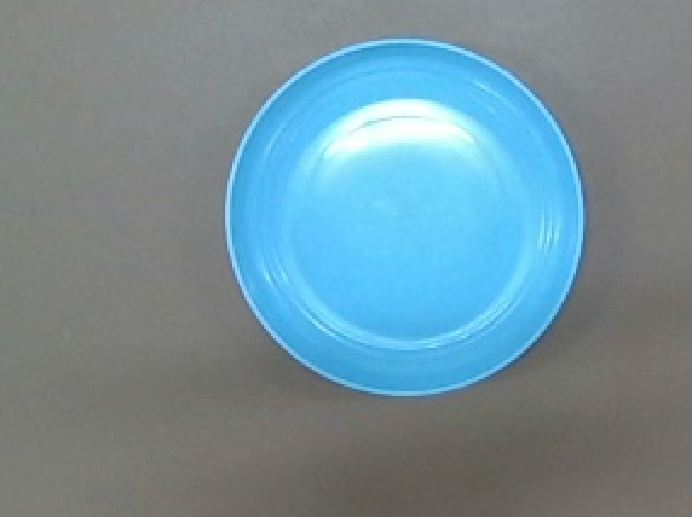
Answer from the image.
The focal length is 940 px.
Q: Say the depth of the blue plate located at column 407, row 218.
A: From the viewpoint of this photo, the blue plate located at column 407, row 218 is 53.8 cm away.
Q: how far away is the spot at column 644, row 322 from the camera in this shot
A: From the viewpoint of this photo, the spot at column 644, row 322 is 53.9 cm away.
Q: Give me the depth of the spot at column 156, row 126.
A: The spot at column 156, row 126 is at a depth of 55.0 cm.
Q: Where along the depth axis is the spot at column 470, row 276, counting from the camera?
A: Measured from the camera, the spot at column 470, row 276 is 53.8 cm away.
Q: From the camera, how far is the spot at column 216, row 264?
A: Along the camera's viewing axis, the spot at column 216, row 264 is 55.6 cm out.
